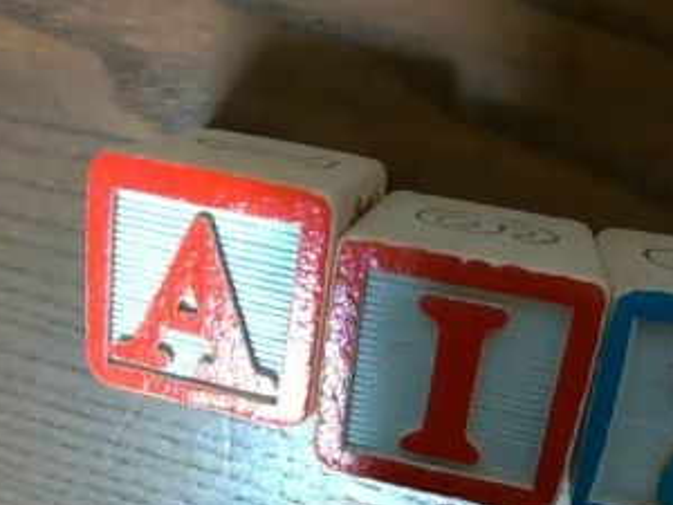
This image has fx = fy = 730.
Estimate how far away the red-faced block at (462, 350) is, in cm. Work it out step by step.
Actual size ≈ 2.9 cm
Edges: (326, 326), (589, 374)
Size in the image = sqrt((589 - 326)^2 + (374 - 326)^2) = 267 px
Distance from the camera = focal length * actual size / size in the image = 730 * 2.9 / 267 = 7.9 cm
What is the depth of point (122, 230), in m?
0.08
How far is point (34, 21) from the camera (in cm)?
11.0
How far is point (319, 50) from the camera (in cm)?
10.3
